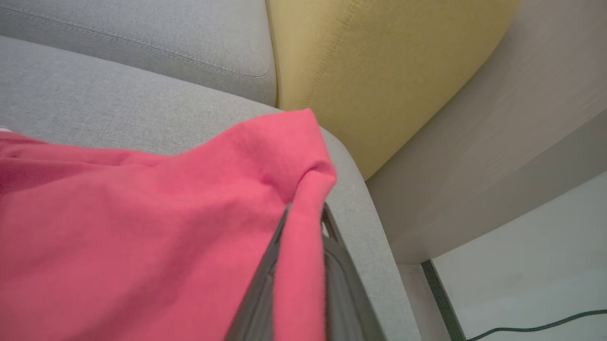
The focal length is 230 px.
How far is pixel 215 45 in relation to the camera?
1.412 ft

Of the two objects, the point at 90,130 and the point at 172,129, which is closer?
the point at 90,130

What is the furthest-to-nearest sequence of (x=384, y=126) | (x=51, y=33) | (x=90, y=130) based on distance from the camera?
(x=384, y=126) > (x=51, y=33) > (x=90, y=130)

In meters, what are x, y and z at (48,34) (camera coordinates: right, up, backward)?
(-0.363, 0.221, -0.305)

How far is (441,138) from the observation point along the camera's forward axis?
499 mm

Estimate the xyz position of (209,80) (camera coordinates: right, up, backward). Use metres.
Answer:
(-0.164, 0.190, -0.404)

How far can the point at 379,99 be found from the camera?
0.434 metres

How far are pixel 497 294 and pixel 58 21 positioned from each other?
3.386 feet

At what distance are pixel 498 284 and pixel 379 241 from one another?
0.543 meters

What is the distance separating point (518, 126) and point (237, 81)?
49.4 centimetres

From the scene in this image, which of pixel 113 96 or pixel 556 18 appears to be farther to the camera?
pixel 556 18

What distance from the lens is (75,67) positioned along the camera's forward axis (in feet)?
0.746

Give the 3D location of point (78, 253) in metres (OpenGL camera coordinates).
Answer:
(-0.110, -0.031, -0.110)

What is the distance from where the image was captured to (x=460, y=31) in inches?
14.04

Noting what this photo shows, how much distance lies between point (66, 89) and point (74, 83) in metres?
0.013

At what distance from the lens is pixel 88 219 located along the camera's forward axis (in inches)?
4.60

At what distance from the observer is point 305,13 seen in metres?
0.433

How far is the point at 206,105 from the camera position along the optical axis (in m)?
0.282

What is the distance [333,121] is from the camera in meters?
0.462

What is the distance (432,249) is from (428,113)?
391 millimetres

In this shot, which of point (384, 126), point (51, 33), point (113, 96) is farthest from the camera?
point (384, 126)

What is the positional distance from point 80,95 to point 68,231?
0.165m

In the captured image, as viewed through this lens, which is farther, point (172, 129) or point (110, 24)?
point (110, 24)
